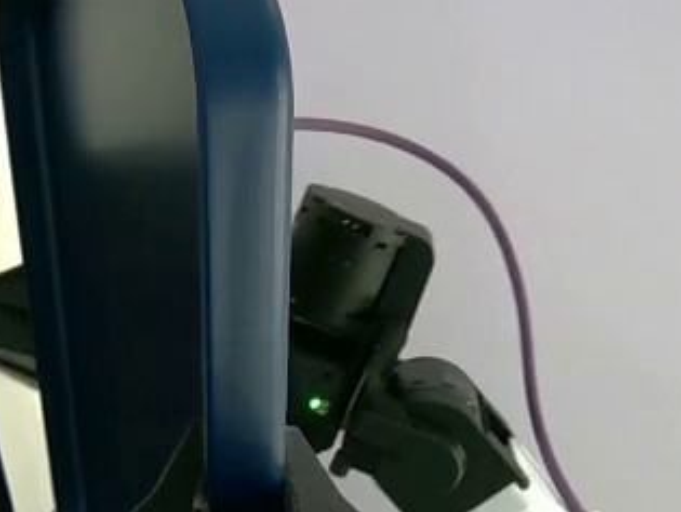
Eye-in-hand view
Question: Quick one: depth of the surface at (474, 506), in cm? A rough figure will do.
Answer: About 40 centimetres from the camera.

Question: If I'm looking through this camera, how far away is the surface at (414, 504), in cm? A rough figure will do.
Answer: About 40 centimetres from the camera.

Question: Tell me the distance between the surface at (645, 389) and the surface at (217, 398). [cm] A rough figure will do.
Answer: Best guess: 71 centimetres.

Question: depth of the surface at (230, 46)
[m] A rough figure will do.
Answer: Looks like 0.10 metres.

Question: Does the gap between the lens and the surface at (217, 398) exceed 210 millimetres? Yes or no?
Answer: no

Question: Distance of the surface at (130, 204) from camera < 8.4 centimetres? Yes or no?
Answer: no

